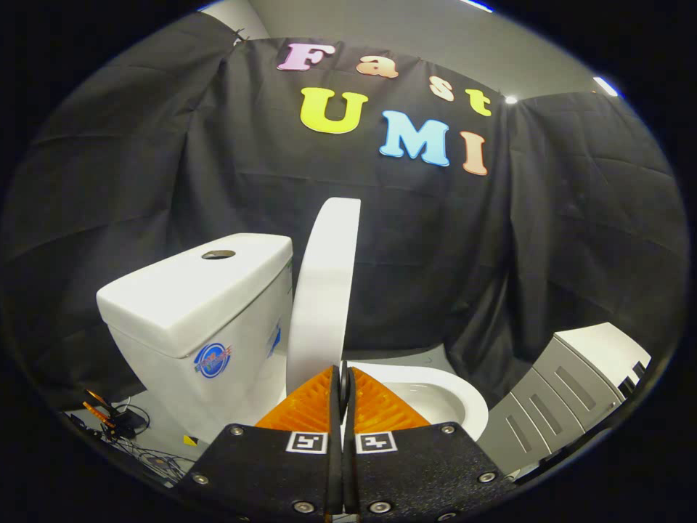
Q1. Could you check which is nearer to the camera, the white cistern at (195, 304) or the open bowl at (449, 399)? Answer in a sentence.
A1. When the white cistern at (195, 304) and the open bowl at (449, 399) are compared by distance to the camera, the closer is the white cistern.

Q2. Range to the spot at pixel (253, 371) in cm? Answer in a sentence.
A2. The z-distance from the camera to the spot at pixel (253, 371) is 23.9 cm.

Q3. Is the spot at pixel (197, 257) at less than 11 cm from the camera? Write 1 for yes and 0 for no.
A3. 0

